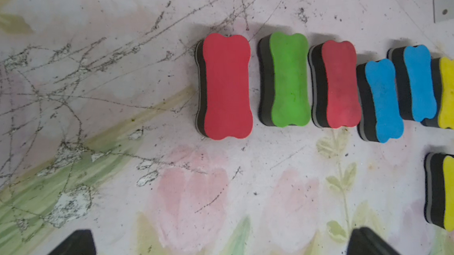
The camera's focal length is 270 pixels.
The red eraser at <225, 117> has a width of 4 centimetres.
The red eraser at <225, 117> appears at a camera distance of 19 centimetres.
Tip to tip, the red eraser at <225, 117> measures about 7 centimetres.
